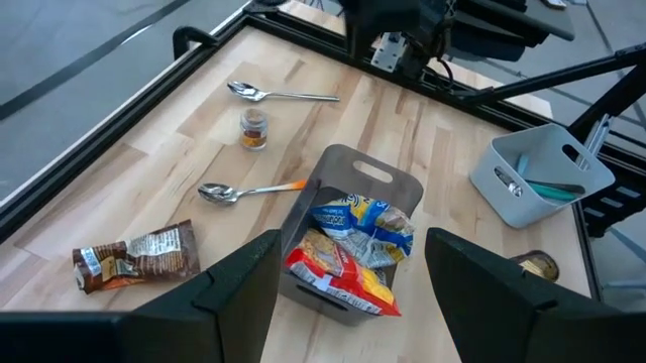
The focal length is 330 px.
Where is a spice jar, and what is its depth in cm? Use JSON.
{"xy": [254, 117], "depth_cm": 46.5}
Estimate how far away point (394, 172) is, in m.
0.437
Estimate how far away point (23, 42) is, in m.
1.706
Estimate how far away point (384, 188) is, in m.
0.461
